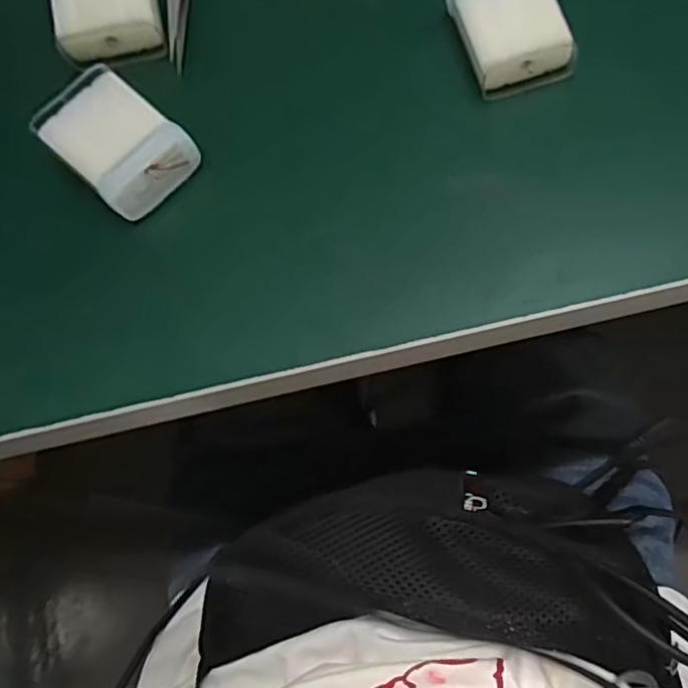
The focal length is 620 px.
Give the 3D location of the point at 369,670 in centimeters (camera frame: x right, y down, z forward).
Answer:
(1.2, 16.2, 28.7)

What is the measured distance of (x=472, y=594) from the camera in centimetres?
29.1

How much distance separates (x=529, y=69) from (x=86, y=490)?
3.177ft

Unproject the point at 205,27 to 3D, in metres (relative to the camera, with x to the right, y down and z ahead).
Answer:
(-0.054, -0.134, 0.329)

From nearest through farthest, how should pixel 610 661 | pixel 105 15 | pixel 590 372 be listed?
1. pixel 610 661
2. pixel 105 15
3. pixel 590 372

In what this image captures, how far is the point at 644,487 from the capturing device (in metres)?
0.39

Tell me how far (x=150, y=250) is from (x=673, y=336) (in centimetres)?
70.5

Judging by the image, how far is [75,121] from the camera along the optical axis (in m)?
0.30

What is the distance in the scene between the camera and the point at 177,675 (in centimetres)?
37.7

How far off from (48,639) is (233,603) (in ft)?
2.64

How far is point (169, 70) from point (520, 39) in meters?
0.15

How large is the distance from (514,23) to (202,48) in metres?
0.14

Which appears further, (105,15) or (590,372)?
(590,372)

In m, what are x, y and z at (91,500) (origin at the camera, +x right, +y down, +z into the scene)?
(-0.377, 0.256, 1.040)

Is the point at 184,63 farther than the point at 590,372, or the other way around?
the point at 590,372

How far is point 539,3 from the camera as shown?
0.28 metres

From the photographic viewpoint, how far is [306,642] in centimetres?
31.6

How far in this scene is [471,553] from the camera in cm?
30.1

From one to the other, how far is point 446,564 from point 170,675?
0.640 ft

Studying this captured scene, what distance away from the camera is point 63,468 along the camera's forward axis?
1.07 m

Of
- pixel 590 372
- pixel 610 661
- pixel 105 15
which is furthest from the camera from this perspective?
pixel 590 372

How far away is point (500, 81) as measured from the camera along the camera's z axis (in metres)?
0.28
